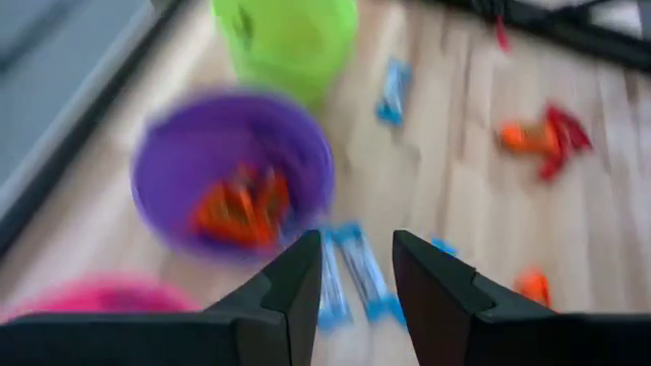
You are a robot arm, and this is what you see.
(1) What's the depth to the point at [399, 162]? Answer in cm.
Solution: 40.2 centimetres
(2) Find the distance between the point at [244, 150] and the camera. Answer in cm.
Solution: 33.6 centimetres
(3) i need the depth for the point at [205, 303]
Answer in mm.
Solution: 308 millimetres
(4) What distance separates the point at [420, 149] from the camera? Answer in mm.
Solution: 414 millimetres
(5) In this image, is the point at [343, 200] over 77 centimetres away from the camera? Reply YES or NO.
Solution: NO
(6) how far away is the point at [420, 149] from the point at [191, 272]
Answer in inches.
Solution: 11.6 inches
